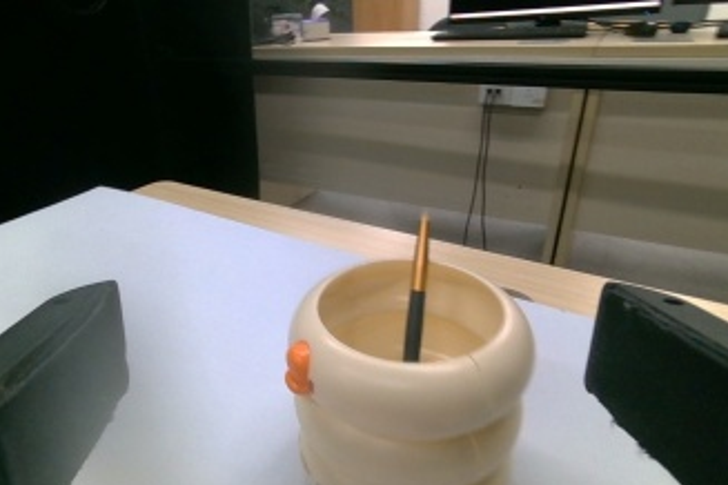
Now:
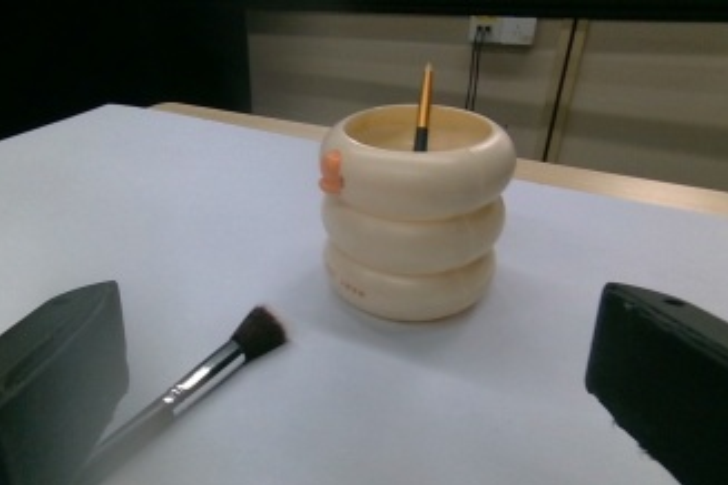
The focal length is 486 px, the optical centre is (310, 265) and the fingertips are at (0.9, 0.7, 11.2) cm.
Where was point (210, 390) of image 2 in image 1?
out of view
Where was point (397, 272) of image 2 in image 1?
out of view
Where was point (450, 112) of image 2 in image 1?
[454, 271]
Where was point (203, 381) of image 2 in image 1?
out of view
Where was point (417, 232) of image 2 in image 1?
[407, 451]
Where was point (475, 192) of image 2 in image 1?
[481, 410]
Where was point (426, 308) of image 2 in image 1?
out of view
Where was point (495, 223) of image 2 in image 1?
[509, 433]
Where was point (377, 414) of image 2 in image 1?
out of view
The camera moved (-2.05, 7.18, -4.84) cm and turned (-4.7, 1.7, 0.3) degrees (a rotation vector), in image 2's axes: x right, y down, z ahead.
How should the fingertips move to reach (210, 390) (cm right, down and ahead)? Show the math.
In image 1: out of view, so can't triangulate
Depth by eye ≈ 23.9 cm
Right of the camera = (x − centre x) × depth ÷ focal length = (210 − 310) × 23.9 ÷ 486 = -4.9 cm
Down from the camera = (y − centre y) × depth ÷ focal length = (390 − 265) × 23.9 ÷ 486 = 6.1 cm
Offset = (right, down, depth) − fingertips = (-4.9, 6.1, 23.9) − (0.9, 0.7, 11.2) = (-5.8, 5.4, 12.7) cm
If I closed now, would that point be between the fingertips? no
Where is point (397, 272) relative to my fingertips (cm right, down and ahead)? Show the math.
In image 1: out of view, so can't triangulate
Depth by eye ≈ 25.4 cm
Right of the camera = (x − centre x) × depth ÷ focal length = (397 − 310) × 25.4 ÷ 486 = 4.5 cm
Down from the camera = (y − centre y) × depth ÷ focal length = (272 − 265) × 25.4 ÷ 486 = 0.4 cm
Offset = (right, down, depth) − fingertips = (4.5, 0.4, 25.4) − (0.9, 0.7, 11.2) = (3.6, -0.3, 14.2) cm
If I closed now, would that point be between the fingertips? no
